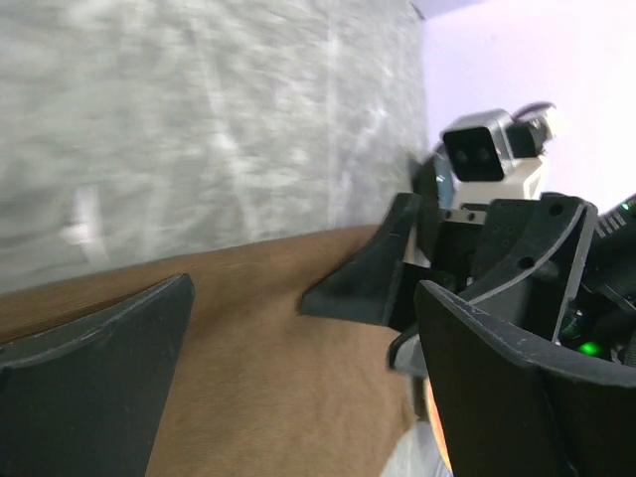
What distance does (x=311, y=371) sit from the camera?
26.7cm

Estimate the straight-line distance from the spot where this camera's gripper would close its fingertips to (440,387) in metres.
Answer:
0.060

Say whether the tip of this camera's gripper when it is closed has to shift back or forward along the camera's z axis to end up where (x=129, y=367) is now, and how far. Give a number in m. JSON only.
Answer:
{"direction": "back", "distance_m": 0.047}

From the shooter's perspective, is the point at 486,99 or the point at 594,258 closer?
the point at 594,258

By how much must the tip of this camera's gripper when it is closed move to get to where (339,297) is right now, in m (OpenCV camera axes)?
(0.021, 0.020, 0.112)

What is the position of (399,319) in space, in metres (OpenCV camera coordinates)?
(0.060, 0.056, 0.278)

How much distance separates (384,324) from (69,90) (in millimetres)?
231

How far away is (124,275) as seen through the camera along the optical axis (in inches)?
5.79

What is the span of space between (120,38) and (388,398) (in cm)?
38.2

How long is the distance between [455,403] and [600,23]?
686 mm

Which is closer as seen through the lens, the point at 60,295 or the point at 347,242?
the point at 60,295

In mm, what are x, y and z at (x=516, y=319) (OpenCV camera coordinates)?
(100, 39, 194)

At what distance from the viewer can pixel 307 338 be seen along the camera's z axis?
0.868 ft

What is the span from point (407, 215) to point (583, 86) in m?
0.494

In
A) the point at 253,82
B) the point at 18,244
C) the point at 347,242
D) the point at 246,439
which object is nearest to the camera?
the point at 18,244

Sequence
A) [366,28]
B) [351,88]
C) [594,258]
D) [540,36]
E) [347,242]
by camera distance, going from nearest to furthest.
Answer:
1. [594,258]
2. [347,242]
3. [351,88]
4. [366,28]
5. [540,36]

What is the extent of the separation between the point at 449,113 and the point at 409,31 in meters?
0.163

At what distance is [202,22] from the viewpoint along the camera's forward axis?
0.191 metres

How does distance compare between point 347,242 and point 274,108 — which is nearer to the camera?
point 274,108

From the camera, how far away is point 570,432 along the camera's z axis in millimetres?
58

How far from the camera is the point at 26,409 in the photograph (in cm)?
6.7

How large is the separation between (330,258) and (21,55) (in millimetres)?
206

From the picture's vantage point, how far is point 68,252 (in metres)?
0.130

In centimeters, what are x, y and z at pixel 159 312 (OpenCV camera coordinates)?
(-4.9, 2.2, 12.0)

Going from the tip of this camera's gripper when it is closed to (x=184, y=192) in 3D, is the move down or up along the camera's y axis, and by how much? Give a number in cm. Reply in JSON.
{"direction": "up", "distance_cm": 4.0}

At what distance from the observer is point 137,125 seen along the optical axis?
156 mm

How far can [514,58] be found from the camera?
2.009ft
